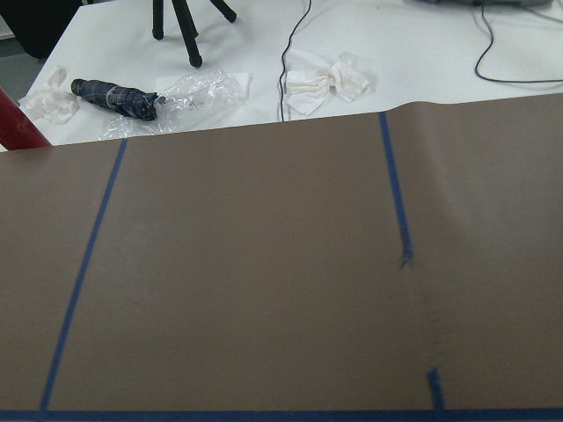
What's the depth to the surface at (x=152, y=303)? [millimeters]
470 mm.
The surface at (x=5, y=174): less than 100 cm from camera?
Yep.
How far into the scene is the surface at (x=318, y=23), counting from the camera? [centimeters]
73.7 cm.
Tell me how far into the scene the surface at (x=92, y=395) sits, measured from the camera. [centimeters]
44.1 cm.
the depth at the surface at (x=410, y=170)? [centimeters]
46.5 cm.
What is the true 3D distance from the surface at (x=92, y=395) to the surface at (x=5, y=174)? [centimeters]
38.2 cm.
